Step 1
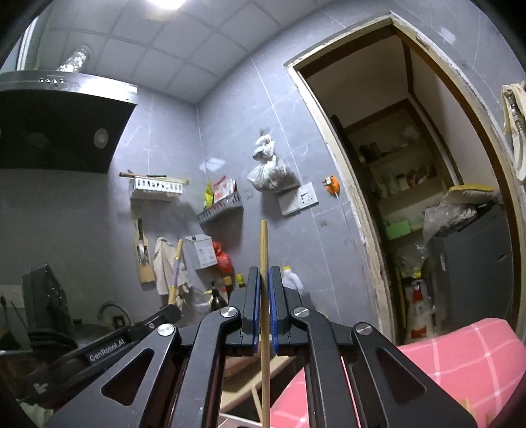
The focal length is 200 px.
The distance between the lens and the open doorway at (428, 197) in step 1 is 141cm.
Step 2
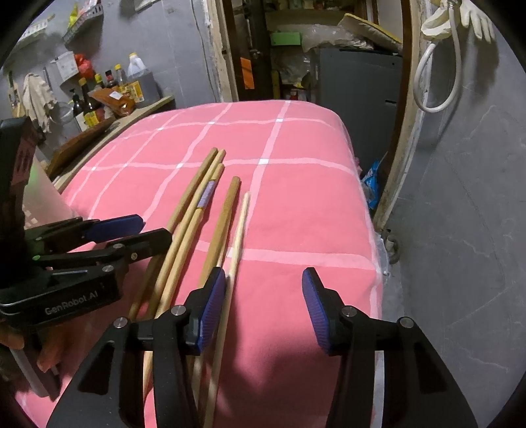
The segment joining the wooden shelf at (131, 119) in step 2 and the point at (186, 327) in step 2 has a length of 70cm.
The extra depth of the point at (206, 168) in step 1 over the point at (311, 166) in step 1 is 43cm.
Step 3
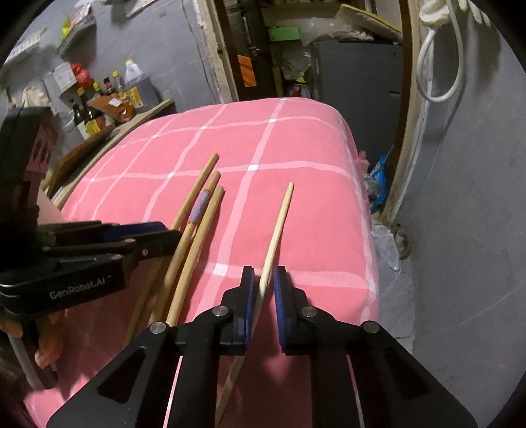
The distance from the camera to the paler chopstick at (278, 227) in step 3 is 14cm.
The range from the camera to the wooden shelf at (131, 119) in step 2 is 51cm.
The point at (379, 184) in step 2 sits 94cm from the camera.
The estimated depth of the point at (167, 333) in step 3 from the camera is 6cm.
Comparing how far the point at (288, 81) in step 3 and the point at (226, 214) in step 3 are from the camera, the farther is the point at (288, 81) in step 3.
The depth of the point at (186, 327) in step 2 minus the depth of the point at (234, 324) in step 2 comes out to -4cm.
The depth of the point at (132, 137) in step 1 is 88cm.
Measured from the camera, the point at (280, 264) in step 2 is 13cm away.
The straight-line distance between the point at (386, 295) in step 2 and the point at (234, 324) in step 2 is 93cm.
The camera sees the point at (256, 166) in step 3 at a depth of 19cm.
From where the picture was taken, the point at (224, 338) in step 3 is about 7cm away.
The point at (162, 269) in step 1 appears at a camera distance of 78cm.
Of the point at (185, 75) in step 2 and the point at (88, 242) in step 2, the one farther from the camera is the point at (185, 75) in step 2.
